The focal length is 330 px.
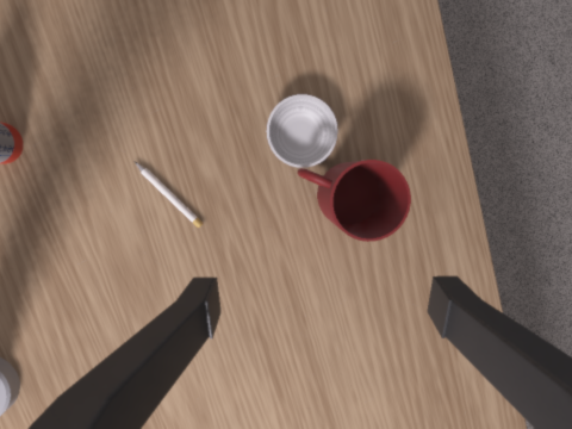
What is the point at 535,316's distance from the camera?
48.40 inches

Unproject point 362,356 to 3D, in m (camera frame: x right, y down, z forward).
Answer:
(0.110, 0.204, 0.475)

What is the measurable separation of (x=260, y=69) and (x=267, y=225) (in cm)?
19.9

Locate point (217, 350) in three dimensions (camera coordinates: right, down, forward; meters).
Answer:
(-0.095, 0.189, 0.465)

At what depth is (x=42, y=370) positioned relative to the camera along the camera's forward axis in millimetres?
457

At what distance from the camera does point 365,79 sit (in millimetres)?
426

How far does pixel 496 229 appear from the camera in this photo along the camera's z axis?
1.179 metres

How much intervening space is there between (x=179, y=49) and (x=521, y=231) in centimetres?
127.4

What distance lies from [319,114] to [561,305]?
1.361 m

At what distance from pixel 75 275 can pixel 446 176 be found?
0.511 metres

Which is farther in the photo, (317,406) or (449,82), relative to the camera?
(317,406)

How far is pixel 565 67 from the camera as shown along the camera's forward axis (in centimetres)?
111.5

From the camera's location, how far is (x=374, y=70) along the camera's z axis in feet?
1.393

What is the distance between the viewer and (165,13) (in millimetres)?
406

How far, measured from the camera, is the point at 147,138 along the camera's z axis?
1.390ft
